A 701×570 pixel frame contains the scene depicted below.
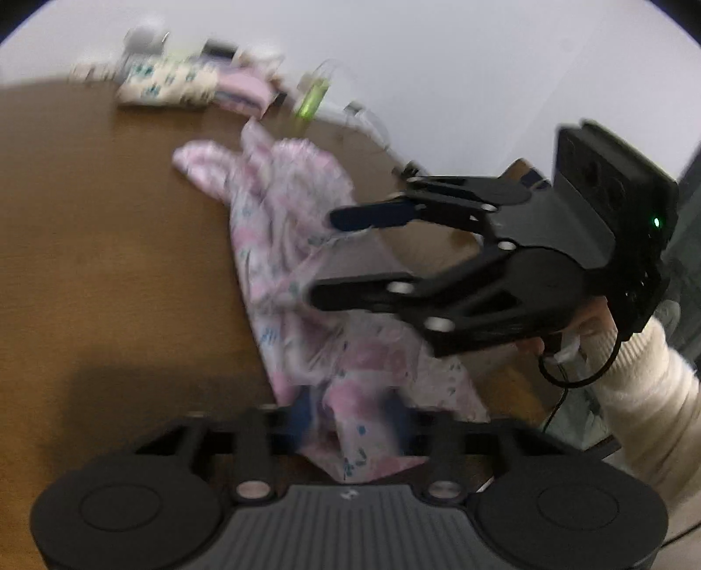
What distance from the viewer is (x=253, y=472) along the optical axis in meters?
0.065

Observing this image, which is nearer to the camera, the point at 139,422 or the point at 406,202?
the point at 139,422

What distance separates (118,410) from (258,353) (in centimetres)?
8.9

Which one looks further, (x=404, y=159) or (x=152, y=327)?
(x=404, y=159)

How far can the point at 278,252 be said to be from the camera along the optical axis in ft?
0.736

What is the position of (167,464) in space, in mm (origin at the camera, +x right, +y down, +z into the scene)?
(-42, 33, 61)

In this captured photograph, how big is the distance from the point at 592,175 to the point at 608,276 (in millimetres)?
55

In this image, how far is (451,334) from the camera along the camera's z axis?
132 millimetres

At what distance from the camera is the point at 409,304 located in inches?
5.86

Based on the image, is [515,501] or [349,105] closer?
[515,501]

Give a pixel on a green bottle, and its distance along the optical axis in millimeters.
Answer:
(311, 103), 561 millimeters

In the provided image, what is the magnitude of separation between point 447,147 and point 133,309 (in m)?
1.079

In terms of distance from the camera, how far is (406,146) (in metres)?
0.894

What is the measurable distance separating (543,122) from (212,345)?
137.6 centimetres

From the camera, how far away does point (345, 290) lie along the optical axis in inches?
6.50

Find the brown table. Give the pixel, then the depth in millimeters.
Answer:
(110, 246), 176 millimeters

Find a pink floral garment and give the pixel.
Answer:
[289,246]

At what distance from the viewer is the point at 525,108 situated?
35.86 inches

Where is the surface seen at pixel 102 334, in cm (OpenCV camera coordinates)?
(-13.6, 0.9, 14.1)

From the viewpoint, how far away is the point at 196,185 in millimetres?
261
